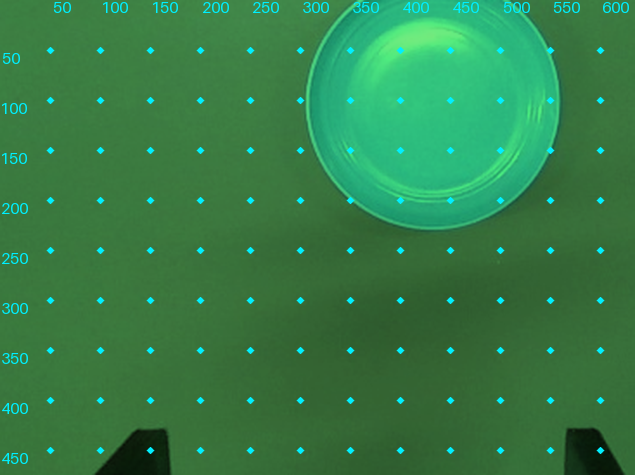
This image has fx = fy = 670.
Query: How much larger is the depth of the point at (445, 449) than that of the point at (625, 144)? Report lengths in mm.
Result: 93 mm
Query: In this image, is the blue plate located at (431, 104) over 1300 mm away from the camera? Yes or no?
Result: No
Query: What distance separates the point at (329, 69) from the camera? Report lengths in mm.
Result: 522 mm
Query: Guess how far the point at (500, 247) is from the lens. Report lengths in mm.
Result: 553 mm
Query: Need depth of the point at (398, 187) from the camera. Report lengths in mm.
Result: 544 mm
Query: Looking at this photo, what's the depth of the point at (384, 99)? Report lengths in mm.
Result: 530 mm
